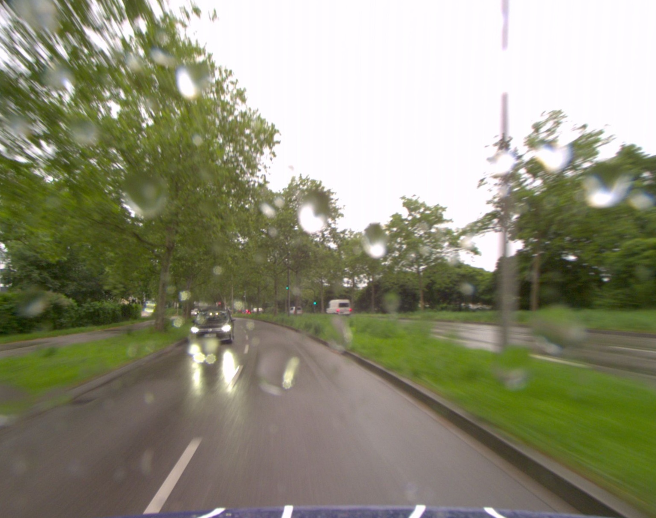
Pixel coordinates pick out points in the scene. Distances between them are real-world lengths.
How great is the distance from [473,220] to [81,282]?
32.7 metres

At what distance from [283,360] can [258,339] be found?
8.47 m

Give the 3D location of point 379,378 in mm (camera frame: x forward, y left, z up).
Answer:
(8071, -1034, -2523)

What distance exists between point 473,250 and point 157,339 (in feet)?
101

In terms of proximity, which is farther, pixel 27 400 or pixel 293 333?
pixel 293 333

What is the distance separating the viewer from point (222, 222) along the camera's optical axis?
1874 cm

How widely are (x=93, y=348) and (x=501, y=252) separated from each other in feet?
46.3

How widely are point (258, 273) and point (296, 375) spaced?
45.6 meters

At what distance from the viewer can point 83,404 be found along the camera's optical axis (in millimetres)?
6706

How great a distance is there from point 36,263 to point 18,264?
2102 millimetres

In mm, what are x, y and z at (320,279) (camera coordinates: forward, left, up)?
(71311, 1748, -3848)

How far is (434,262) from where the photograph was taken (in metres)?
42.4

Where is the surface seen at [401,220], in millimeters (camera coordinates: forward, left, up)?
(39781, -6888, 3514)

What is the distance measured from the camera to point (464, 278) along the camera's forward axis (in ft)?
154

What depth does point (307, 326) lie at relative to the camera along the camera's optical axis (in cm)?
2135

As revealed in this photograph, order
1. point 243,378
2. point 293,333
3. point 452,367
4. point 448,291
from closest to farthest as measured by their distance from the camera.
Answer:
point 452,367 < point 243,378 < point 293,333 < point 448,291

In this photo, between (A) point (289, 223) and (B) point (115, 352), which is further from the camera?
(A) point (289, 223)

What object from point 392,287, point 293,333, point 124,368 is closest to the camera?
point 124,368

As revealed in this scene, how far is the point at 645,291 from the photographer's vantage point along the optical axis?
2587 cm

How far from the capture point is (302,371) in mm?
9562

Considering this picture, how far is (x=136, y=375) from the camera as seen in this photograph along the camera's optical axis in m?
9.83

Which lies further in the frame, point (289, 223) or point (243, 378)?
point (289, 223)

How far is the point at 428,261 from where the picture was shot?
37.9 metres
